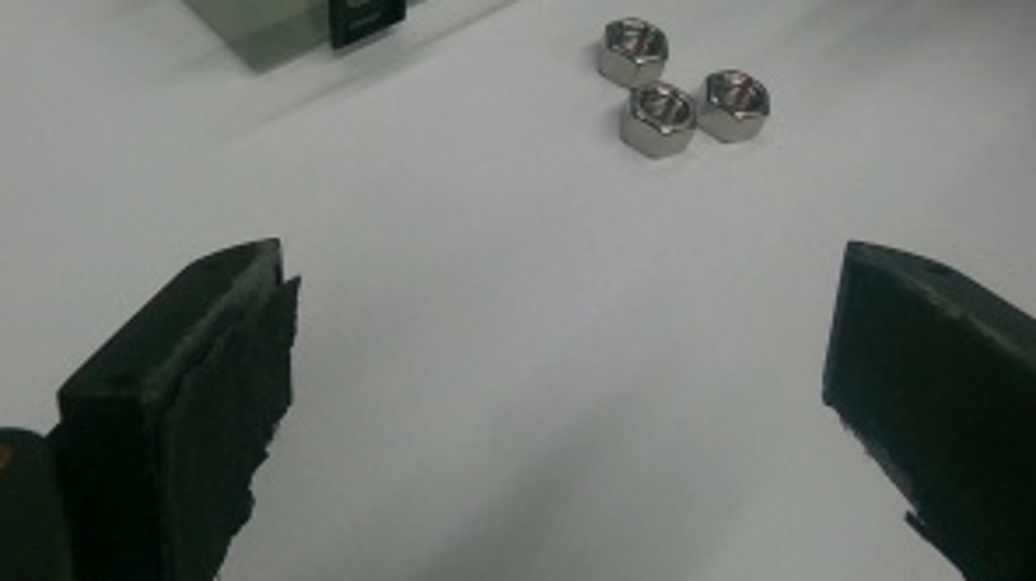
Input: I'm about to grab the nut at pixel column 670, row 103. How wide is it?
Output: About 0.9 in
